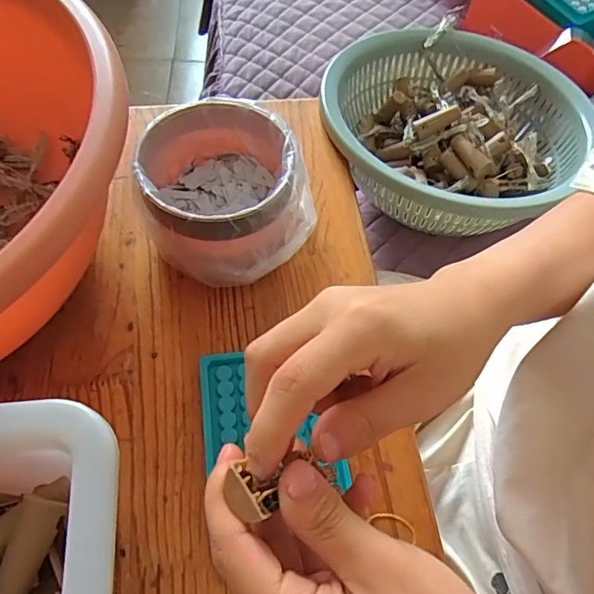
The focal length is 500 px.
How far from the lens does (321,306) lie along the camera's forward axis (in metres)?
0.208

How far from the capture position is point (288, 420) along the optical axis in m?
0.174

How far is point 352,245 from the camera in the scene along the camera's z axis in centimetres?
43.4

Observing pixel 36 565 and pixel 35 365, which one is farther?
pixel 35 365

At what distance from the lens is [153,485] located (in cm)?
33.2

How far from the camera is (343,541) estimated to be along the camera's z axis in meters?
0.169

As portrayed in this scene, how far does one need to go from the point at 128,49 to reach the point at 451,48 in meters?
1.073

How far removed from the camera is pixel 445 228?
498mm

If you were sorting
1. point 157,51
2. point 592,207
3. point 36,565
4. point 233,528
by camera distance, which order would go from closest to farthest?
point 233,528, point 36,565, point 592,207, point 157,51

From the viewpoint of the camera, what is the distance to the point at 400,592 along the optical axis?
158 mm

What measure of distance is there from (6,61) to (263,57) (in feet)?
1.208

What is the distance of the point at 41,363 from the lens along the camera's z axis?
371mm

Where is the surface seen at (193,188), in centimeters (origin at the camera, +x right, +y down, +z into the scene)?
(-8.6, -9.0, 41.6)

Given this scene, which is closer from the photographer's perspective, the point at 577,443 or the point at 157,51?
the point at 577,443

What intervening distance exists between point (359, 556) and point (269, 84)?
624 mm

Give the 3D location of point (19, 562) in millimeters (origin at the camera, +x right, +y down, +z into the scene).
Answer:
(-130, 124, 235)

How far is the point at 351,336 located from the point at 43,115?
376 mm

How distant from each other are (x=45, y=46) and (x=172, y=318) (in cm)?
22.9

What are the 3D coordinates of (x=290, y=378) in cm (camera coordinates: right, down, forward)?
(-0.2, 2.9, 17.6)

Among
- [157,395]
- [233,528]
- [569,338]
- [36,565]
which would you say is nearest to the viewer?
[233,528]

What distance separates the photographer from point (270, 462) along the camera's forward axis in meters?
0.175

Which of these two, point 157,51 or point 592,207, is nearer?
point 592,207

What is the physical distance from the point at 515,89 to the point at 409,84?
0.123 meters
